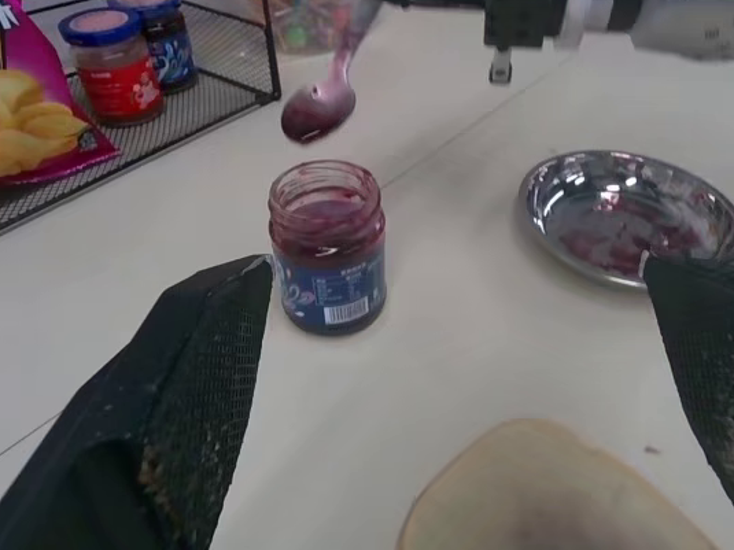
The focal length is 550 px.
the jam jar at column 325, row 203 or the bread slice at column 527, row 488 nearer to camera bread slice
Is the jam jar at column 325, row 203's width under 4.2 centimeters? No
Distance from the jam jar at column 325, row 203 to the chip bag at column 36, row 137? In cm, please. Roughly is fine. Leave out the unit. 24
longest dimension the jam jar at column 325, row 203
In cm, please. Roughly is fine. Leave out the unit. 9
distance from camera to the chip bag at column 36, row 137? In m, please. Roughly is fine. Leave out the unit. 0.36
